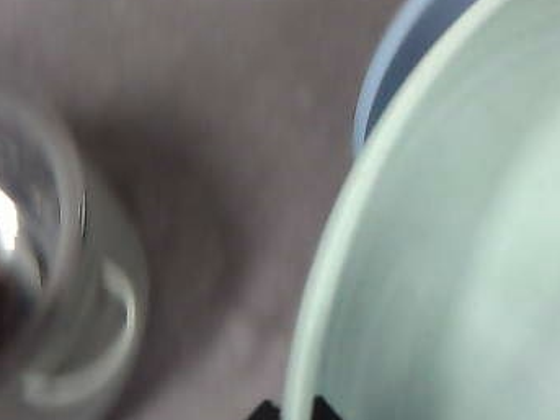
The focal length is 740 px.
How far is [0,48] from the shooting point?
622 mm

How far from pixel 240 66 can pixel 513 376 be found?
1.504ft

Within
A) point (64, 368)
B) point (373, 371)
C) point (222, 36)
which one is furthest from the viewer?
point (222, 36)

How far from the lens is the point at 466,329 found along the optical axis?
15.6cm

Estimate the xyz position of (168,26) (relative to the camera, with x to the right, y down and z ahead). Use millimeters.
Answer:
(-91, -150, 617)

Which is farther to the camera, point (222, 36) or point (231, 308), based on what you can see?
point (222, 36)

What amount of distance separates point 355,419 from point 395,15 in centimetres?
51.1

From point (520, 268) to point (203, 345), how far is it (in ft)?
1.112

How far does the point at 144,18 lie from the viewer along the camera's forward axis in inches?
24.56

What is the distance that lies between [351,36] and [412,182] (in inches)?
18.78

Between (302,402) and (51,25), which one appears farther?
(51,25)

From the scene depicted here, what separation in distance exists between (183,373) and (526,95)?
0.362m

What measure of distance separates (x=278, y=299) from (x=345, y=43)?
22.4cm

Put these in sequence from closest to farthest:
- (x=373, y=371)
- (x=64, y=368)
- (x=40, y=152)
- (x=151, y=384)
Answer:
(x=373, y=371)
(x=64, y=368)
(x=40, y=152)
(x=151, y=384)

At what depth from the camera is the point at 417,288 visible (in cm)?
14.5

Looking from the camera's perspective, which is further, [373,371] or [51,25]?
[51,25]

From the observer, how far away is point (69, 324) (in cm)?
35.9

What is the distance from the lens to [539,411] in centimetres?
16.9

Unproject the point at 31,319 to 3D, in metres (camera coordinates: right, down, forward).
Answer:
(-0.118, 0.052, 0.351)

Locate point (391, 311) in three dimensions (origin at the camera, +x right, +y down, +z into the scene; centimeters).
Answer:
(2.1, 1.9, 14.0)

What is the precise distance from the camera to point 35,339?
34.4cm

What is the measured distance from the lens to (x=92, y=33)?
62.1 cm

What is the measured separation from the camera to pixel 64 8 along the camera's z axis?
0.638 meters
